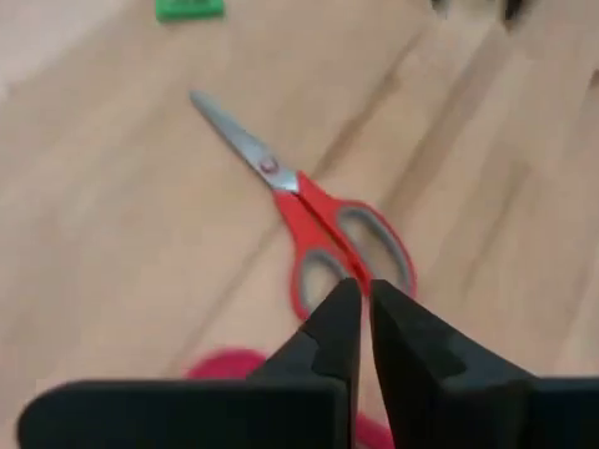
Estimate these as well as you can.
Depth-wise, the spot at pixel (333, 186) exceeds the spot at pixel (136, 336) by 4 cm.
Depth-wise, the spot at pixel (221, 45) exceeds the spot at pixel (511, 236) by 4 cm.
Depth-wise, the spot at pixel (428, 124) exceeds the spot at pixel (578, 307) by 5 cm.
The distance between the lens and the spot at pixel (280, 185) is 25 cm.
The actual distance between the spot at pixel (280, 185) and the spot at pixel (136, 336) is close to 12 cm.
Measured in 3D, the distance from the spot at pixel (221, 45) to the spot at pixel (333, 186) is 14 cm.
